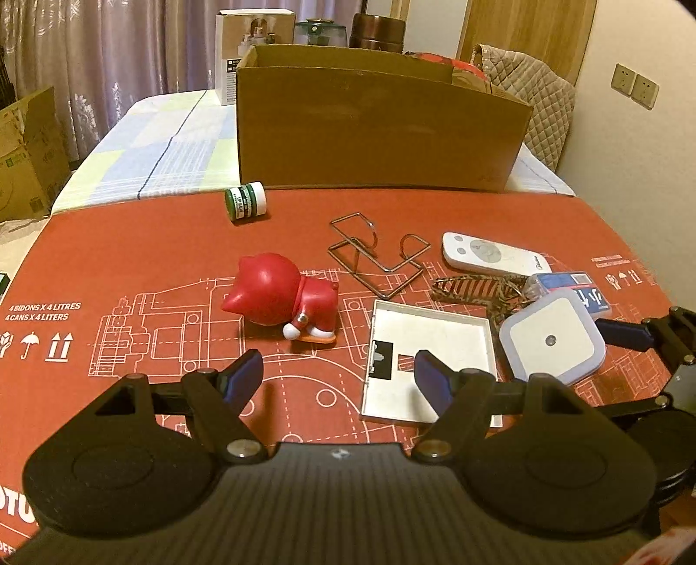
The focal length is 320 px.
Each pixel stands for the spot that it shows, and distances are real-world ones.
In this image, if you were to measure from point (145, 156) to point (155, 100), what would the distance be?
309 mm

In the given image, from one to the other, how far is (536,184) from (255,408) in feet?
1.626

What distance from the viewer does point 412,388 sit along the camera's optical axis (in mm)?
186

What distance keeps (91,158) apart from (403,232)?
449 mm

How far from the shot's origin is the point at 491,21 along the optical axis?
1.840ft

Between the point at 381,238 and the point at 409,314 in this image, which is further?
the point at 381,238

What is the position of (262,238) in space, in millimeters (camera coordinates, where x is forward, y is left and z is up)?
(271, 66, 32)

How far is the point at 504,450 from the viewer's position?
0.177 feet

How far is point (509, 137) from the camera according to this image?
324 mm

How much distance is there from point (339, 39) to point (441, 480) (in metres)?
0.674

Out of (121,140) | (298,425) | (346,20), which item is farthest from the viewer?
(346,20)

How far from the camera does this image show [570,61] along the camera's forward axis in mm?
654

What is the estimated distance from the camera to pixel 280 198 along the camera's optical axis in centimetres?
31.8

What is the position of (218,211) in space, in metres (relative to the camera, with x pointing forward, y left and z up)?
(0.292, 0.116, 0.063)

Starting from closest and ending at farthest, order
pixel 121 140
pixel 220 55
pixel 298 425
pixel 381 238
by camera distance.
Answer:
pixel 298 425, pixel 381 238, pixel 121 140, pixel 220 55

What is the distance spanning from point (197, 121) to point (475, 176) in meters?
0.431

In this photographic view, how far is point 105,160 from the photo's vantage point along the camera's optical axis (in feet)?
1.141

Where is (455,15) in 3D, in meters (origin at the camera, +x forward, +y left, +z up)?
(0.594, -0.298, 0.675)

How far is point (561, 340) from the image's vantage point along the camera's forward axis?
16.4 centimetres

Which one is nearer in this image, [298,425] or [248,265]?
[298,425]

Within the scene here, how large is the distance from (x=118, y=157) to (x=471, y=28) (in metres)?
0.805

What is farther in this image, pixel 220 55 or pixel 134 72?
pixel 134 72

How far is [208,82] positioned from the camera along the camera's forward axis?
1.173 m
